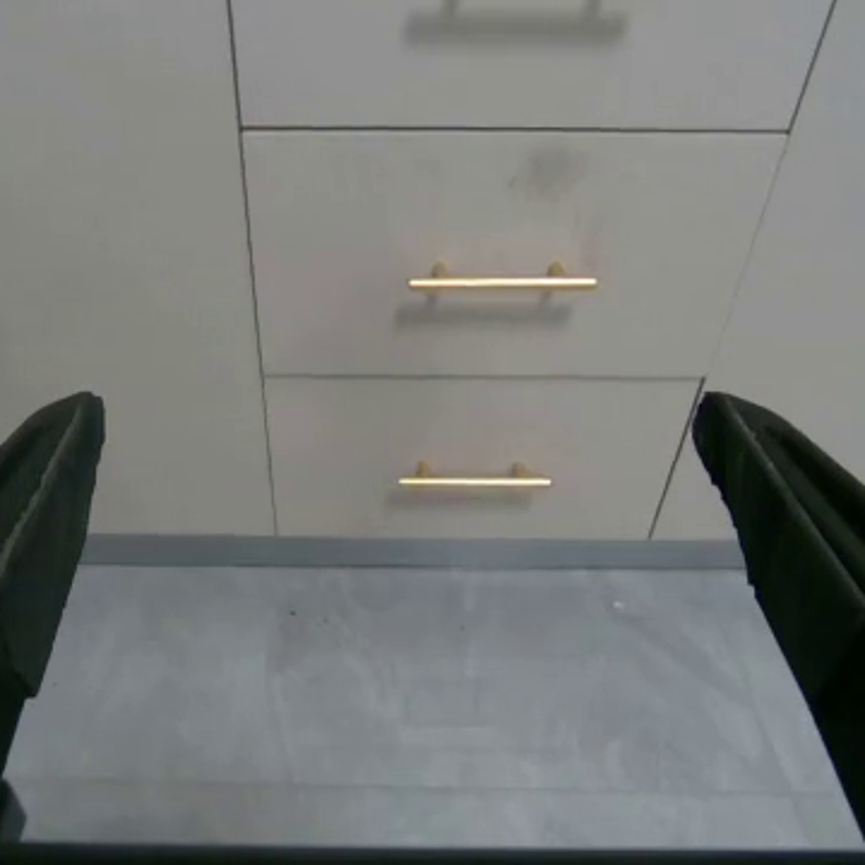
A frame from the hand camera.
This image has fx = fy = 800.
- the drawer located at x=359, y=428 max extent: 40.3 cm.
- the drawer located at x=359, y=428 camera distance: 77.8 cm.
